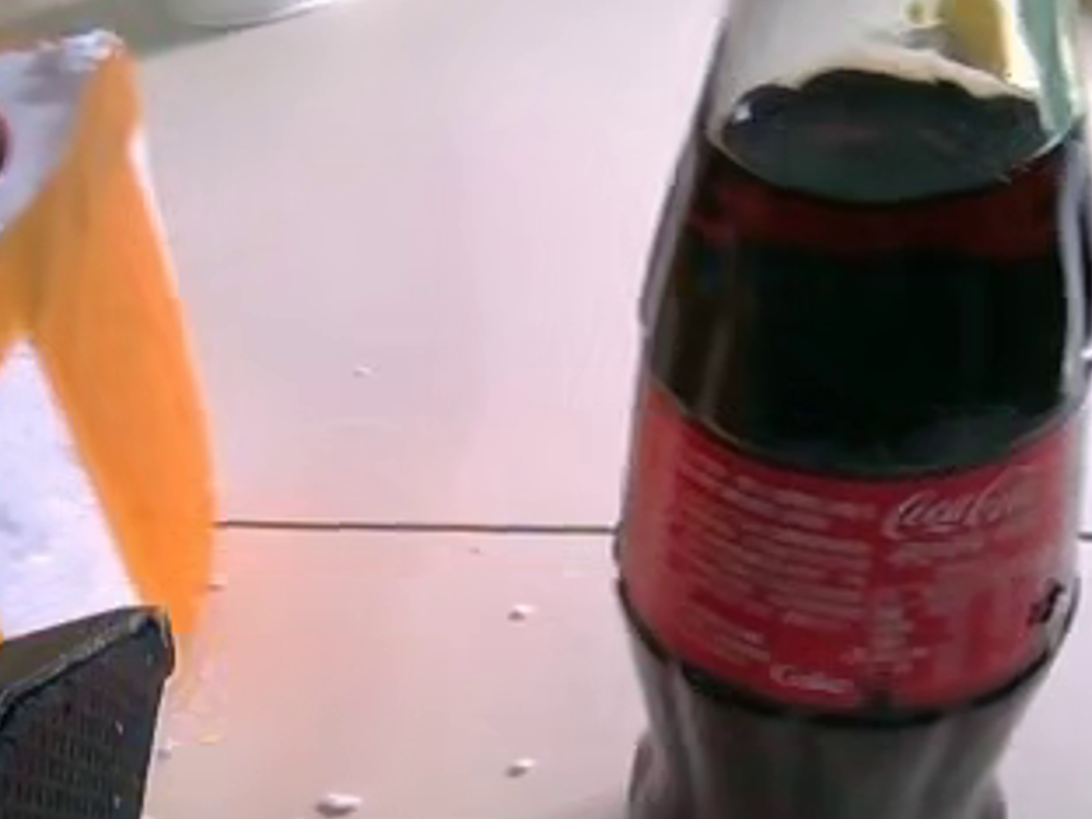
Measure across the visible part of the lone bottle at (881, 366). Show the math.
Real size ≈ 4.6 cm
Endpoints: (643, 341), (1088, 389)
Apparent size = √((1088 - 643)² + (389 - 341)²) = 448 px
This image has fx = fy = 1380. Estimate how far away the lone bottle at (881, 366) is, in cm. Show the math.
Depth = focal length × real size / apparent size = 1380 × 4.6 / 448 = 14.2 cm
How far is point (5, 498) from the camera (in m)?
0.206
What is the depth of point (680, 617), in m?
0.165
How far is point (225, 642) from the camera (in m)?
0.275
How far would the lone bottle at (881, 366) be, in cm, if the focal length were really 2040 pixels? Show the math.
Depth = focal length × real size / apparent size = 2040 × 4.6 / 448 = 20.9 cm
